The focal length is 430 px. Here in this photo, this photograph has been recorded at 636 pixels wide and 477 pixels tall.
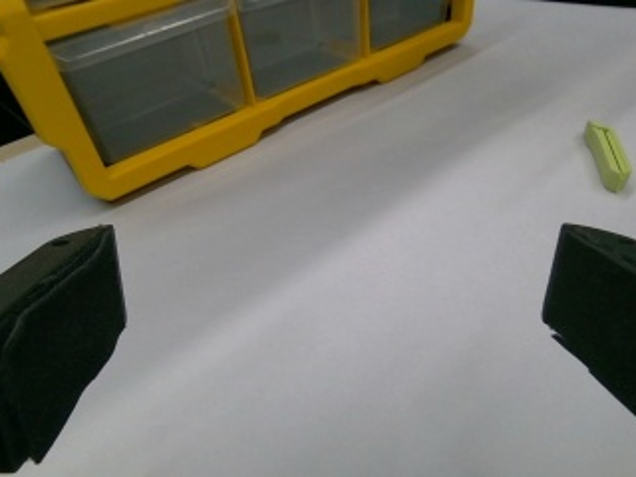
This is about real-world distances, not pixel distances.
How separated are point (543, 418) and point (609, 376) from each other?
9.7 cm

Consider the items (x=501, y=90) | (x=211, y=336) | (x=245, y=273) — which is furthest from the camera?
(x=501, y=90)

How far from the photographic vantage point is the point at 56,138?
0.814ft

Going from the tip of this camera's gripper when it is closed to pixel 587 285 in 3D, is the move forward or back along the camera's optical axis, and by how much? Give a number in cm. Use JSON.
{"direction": "back", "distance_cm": 3.3}

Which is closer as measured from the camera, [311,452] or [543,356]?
[311,452]

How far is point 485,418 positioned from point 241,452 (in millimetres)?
91

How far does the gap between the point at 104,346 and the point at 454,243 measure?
18.8 centimetres

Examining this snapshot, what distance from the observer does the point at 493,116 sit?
332mm

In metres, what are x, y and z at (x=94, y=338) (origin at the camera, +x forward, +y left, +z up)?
(0.080, 0.042, -0.019)

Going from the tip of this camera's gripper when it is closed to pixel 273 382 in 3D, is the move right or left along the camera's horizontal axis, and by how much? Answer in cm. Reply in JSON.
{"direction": "left", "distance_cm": 2.5}

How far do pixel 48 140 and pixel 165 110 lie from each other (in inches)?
3.06

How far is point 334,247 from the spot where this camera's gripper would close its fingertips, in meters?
0.127

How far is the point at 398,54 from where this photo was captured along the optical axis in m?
0.392

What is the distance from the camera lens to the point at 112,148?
28.2 centimetres

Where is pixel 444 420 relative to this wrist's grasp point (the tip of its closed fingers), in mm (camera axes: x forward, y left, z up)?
(49, -40, -65)

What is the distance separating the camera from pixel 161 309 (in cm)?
21.6

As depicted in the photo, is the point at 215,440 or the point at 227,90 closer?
the point at 215,440

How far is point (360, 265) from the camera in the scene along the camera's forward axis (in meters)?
0.226

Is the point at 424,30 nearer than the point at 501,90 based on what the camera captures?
No

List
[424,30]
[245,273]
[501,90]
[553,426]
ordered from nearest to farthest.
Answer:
[553,426], [245,273], [501,90], [424,30]

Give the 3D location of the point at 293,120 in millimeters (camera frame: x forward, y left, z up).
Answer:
(363, 21, 100)

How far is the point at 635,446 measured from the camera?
0.148 metres

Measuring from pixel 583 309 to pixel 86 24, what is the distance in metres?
0.269

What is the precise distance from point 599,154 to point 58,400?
30.2cm

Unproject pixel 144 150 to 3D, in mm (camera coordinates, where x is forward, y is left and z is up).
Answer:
(296, 121, 62)

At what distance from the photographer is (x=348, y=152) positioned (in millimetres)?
315

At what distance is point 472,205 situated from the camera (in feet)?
0.831
